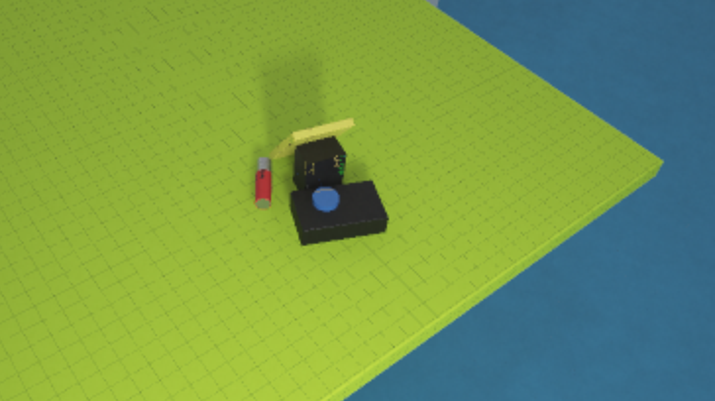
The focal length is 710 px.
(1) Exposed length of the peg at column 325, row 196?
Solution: 0.007 meters
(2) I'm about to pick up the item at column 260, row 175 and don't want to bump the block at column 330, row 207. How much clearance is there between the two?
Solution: 0.020 meters
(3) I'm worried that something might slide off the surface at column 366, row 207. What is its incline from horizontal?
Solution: 0 deg
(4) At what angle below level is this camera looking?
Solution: 47 deg
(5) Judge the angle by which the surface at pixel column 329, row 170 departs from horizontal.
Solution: 89 deg
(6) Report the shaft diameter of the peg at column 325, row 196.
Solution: 0.029 meters
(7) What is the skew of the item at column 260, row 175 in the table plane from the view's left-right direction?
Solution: 85 deg
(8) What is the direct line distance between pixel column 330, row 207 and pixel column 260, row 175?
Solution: 0.095 meters
